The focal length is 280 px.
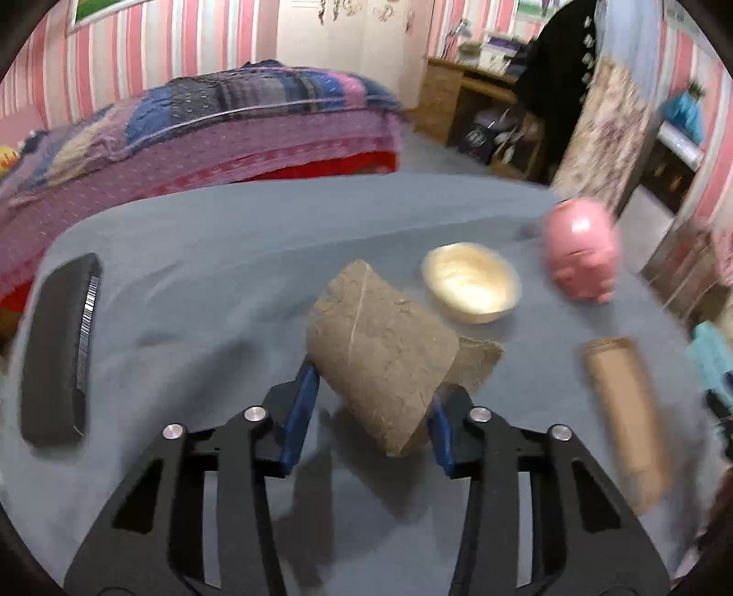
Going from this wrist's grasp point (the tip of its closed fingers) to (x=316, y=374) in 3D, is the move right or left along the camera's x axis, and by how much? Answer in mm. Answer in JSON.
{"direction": "left", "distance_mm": 20}

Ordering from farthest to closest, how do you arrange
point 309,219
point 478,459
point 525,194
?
point 525,194, point 309,219, point 478,459

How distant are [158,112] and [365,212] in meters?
0.872

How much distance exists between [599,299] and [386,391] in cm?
24.4

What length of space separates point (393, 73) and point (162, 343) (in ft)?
9.637

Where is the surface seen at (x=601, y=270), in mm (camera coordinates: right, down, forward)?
(188, -17, 167)

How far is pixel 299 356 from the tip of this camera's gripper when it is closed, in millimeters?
37

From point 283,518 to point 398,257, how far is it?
17.0cm

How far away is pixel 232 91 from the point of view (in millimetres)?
661

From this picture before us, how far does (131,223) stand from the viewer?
188mm

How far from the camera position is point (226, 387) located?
125 millimetres

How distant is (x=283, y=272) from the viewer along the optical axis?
16.8 cm

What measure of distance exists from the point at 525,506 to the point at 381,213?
0.742 feet

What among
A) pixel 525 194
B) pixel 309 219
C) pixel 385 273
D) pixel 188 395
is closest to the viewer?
pixel 188 395

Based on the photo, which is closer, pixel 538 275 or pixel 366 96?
pixel 538 275

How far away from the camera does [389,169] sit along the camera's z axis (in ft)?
3.767

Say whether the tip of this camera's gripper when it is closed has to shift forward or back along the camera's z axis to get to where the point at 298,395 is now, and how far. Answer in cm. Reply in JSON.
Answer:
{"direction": "back", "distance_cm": 4.4}

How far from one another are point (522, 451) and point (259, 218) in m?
0.220

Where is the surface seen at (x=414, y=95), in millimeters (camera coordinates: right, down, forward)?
(502, -2054, 2410)

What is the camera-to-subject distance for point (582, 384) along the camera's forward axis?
0.480ft

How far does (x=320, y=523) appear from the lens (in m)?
0.090

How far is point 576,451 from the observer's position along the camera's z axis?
0.168 feet

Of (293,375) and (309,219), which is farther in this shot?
(309,219)

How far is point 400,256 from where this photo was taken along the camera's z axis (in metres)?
0.194

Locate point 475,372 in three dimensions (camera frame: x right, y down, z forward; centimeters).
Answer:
(4.0, 3.0, 9.6)

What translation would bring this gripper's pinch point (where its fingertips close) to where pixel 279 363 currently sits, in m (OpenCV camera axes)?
(-0.045, 0.002, 0.009)

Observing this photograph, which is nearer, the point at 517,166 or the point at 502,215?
the point at 502,215
